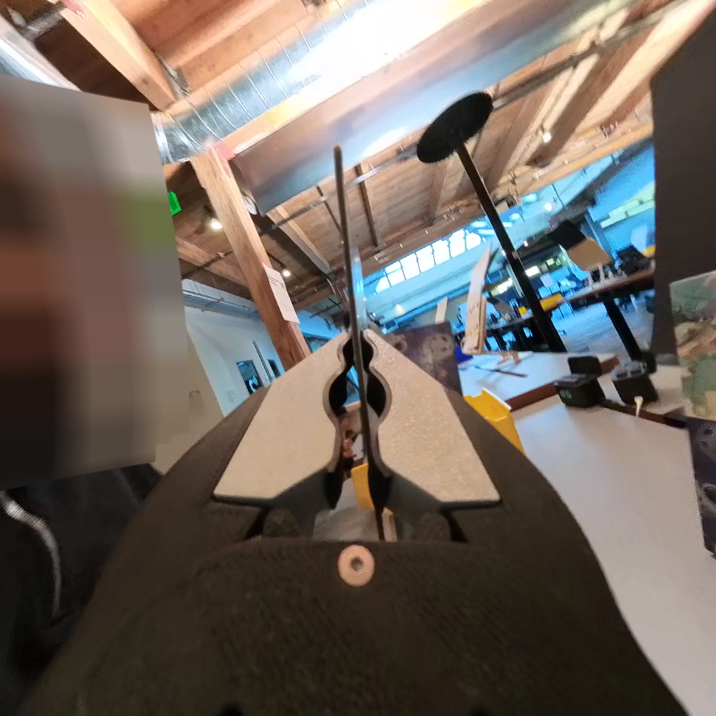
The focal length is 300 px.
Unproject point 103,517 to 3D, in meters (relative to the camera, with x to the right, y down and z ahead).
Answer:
(-0.289, 0.181, 0.341)

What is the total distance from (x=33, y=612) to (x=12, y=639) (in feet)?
0.061

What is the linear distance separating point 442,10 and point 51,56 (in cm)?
244.6

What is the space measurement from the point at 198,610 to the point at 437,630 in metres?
0.035

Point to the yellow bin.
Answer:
(492, 410)

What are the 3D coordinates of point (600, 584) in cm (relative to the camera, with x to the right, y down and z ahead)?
(4.1, 3.9, 5.1)

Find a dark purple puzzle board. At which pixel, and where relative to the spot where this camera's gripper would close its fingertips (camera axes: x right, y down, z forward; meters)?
(430,357), offset (0.153, 0.012, 0.481)

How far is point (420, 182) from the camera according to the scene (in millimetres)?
4969

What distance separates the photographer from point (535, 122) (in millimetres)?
4544

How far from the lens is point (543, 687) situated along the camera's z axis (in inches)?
1.51

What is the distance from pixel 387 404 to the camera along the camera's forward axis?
92mm

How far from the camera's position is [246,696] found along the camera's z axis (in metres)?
0.038

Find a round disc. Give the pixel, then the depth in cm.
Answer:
[453,123], 148.0 cm

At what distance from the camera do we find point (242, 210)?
86.70 inches

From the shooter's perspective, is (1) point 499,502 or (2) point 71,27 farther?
(2) point 71,27

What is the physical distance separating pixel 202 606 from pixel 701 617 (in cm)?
33.6

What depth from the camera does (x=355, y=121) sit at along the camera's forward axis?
7.138 feet

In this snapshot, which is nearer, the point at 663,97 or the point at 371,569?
the point at 371,569

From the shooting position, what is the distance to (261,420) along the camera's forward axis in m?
0.083

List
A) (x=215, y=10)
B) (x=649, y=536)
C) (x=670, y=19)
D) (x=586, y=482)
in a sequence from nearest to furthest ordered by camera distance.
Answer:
(x=649, y=536) → (x=586, y=482) → (x=215, y=10) → (x=670, y=19)
